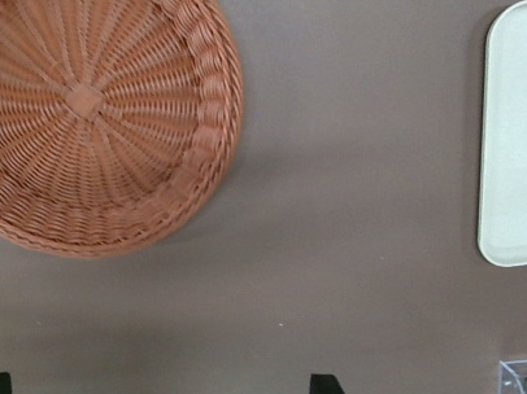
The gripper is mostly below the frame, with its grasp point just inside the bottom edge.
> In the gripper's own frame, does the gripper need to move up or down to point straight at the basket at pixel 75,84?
Go up.
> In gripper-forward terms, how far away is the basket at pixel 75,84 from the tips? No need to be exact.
The basket at pixel 75,84: 34 cm.
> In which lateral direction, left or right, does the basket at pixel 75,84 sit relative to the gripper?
Pretty sure it's left.
